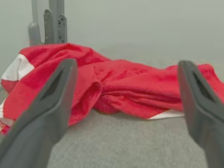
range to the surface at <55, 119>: 8.4 cm
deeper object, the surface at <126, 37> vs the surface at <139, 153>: the surface at <126, 37>
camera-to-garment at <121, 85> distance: 32.9 cm
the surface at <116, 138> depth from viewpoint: 31.0 cm
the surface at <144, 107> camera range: 33.2 cm
